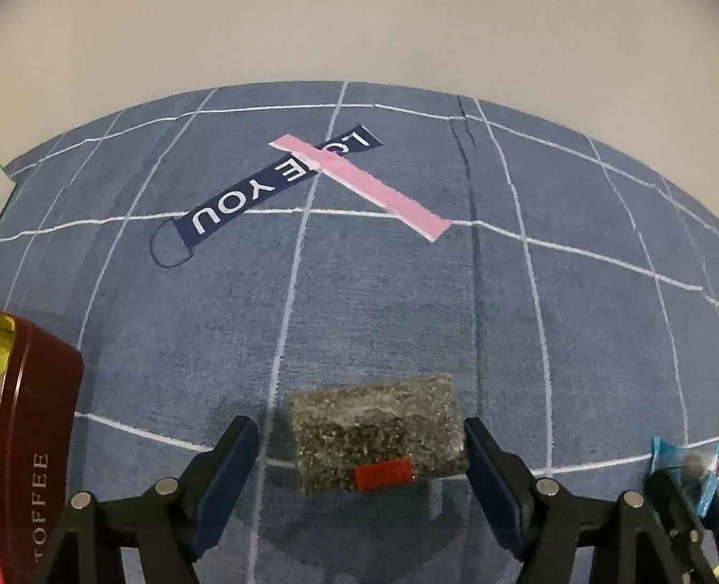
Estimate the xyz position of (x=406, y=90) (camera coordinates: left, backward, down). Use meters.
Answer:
(-0.042, -0.250, -0.181)

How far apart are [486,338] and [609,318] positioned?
0.09 metres

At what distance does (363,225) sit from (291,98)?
15.7 cm

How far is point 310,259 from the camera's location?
0.16 meters

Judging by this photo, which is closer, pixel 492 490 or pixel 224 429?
pixel 492 490

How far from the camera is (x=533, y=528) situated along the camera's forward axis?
2.10 inches

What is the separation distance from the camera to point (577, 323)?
148 mm

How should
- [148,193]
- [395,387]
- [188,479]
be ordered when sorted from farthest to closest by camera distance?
[148,193] → [395,387] → [188,479]

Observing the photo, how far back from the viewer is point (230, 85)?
25.7 cm

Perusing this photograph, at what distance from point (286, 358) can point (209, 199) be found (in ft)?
0.37

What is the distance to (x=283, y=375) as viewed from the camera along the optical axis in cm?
13.1

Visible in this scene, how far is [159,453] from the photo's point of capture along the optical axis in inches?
4.35

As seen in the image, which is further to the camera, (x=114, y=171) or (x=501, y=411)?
(x=114, y=171)

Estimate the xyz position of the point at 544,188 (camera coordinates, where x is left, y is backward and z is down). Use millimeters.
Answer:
(-130, -197, -77)

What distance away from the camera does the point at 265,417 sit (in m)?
0.12

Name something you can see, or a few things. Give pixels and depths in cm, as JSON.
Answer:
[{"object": "speckled snack bar", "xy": [377, 438], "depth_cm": 9.6}]

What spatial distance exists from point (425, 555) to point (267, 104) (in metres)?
0.31

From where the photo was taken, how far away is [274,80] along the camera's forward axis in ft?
0.84
